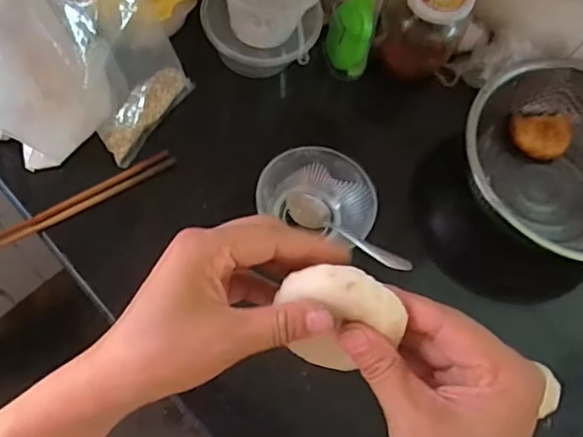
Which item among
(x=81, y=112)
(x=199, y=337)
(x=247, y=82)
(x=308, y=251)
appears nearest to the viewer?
(x=199, y=337)

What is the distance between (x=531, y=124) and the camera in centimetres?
71.9

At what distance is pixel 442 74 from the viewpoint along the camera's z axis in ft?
2.458

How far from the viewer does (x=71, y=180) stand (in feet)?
2.023

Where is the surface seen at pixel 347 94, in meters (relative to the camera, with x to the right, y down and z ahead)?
(0.069, -0.163, 0.780)

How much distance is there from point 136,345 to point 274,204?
382 millimetres

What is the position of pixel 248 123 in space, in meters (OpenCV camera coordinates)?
(-0.062, -0.132, 0.793)

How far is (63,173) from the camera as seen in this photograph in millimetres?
611

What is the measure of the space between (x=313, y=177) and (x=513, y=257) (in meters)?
0.322

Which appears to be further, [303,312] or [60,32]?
[60,32]

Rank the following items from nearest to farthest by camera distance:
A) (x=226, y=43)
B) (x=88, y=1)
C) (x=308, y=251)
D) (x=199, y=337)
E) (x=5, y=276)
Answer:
1. (x=199, y=337)
2. (x=308, y=251)
3. (x=88, y=1)
4. (x=226, y=43)
5. (x=5, y=276)

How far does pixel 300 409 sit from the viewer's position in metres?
0.547

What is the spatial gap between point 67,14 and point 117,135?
0.138 meters

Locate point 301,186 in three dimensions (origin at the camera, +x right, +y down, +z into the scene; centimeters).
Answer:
(0.8, -3.4, 62.5)

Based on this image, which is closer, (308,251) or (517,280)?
(308,251)

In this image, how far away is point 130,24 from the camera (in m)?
0.575

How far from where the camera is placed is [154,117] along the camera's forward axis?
0.635 metres

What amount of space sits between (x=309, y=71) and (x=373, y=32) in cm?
11.4

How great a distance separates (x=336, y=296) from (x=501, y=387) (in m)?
0.081

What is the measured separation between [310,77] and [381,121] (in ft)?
0.363

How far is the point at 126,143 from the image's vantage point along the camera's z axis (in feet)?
2.022

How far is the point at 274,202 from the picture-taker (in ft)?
2.040

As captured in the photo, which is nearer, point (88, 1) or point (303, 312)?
point (303, 312)
